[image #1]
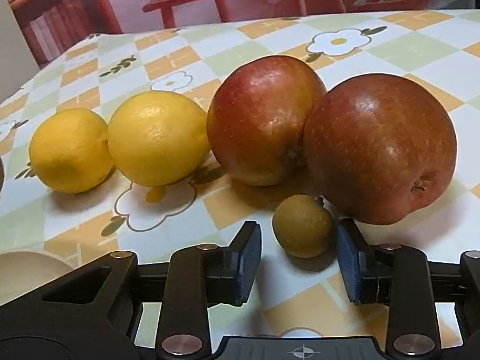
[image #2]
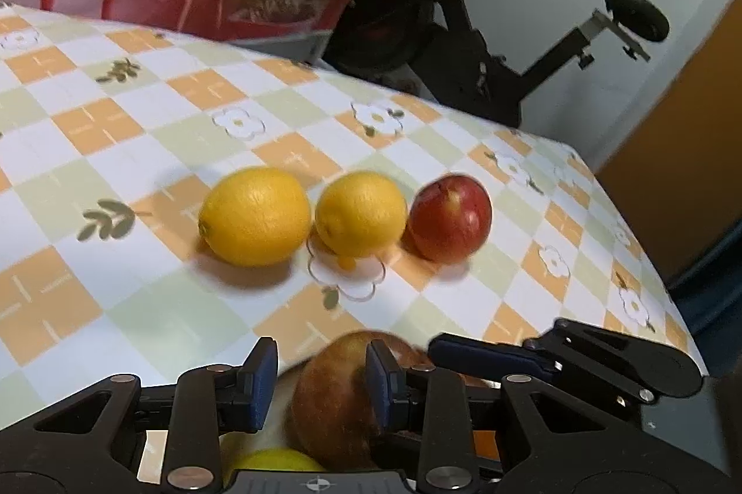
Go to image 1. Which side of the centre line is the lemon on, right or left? left
